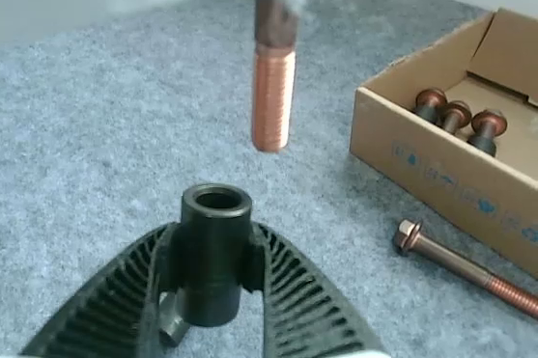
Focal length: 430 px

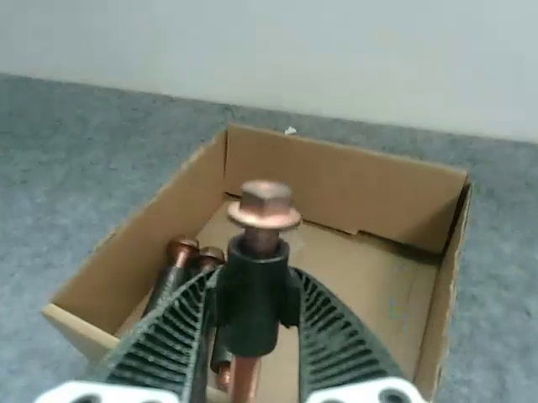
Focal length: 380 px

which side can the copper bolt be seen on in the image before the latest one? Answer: right
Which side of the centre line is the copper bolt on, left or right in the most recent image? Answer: left
